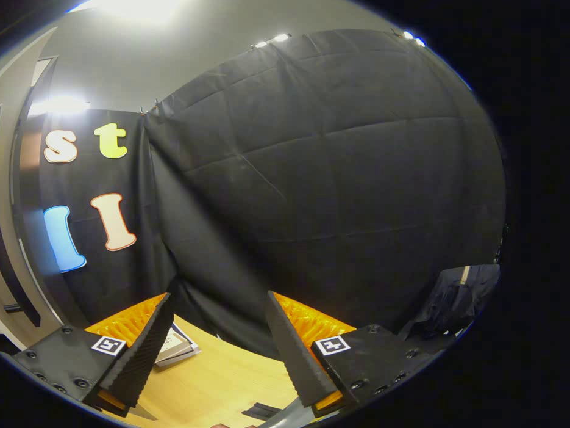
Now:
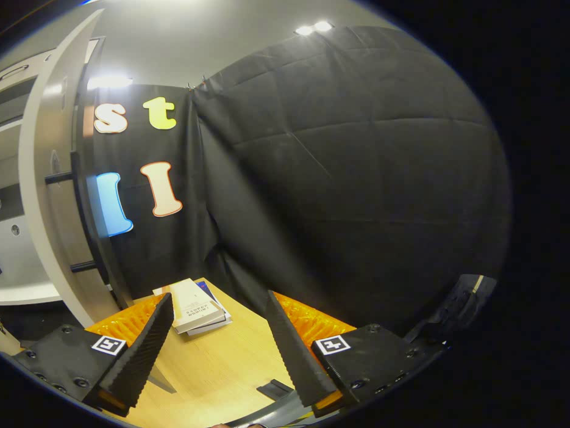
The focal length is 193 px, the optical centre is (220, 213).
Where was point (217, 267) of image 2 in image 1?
[180, 297]
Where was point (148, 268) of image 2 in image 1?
[107, 303]
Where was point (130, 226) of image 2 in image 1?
[83, 261]
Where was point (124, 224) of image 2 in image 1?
[76, 260]
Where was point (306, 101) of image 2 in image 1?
[256, 119]
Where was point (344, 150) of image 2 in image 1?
[297, 168]
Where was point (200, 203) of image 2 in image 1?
[154, 235]
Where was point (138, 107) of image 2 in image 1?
[89, 134]
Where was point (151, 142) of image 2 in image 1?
[101, 172]
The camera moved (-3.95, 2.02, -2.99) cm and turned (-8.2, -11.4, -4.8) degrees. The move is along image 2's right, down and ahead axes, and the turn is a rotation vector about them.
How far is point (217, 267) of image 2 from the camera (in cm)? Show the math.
In image 1: (180, 297)
Lens distortion: too large to triangulate
Estimated depth ≈ 109.6 cm
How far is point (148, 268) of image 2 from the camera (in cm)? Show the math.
In image 1: (107, 303)
Lens distortion: too large to triangulate
Estimated depth ≈ 88.5 cm
